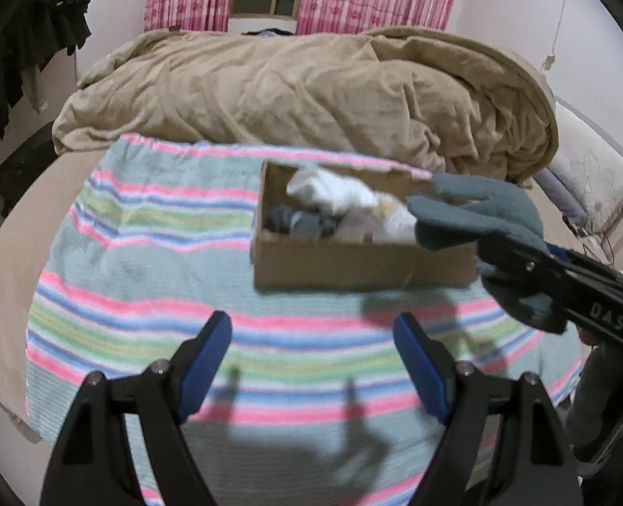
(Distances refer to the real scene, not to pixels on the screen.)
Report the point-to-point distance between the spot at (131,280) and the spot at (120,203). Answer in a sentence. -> Measured in 3D, the distance from the spot at (131,280) to the spot at (120,203) is 5 in.
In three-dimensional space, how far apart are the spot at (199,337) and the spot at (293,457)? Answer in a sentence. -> The spot at (199,337) and the spot at (293,457) are 5 in apart.
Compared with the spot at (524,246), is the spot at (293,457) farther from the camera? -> Yes
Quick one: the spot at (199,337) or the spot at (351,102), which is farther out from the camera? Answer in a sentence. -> Comparing the spot at (199,337) and the spot at (351,102), the more distant object is the spot at (351,102).
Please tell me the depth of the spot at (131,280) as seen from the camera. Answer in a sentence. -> From the viewpoint of this photo, the spot at (131,280) is 8 in away.
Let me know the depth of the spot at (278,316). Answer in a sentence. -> The spot at (278,316) lies at roughly 8 in from the camera.
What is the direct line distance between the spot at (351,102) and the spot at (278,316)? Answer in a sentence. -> Taking depth into account, the spot at (351,102) and the spot at (278,316) are 14 in apart.
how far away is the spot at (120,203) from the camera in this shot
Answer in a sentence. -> From the lens, the spot at (120,203) is about 10 in away.
